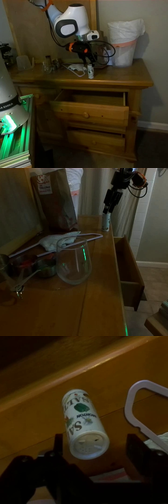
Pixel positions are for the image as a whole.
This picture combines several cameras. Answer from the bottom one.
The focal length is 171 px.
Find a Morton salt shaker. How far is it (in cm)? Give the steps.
Location: (85, 422)
Edges: (66, 431), (98, 417)
Size in the image = √((98 − 66)² + (431 − 417)²) = 35 px
Physical size ≈ 3.7 cm
Distance from the camera = focal length × physical size ÷ size in the image = 171 × 3.7 ÷ 35 = 18.1 cm
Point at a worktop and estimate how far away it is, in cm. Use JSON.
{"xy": [18, 429], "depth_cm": 26.5}
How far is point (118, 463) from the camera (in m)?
0.34
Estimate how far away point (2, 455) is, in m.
0.29
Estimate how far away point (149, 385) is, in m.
0.24
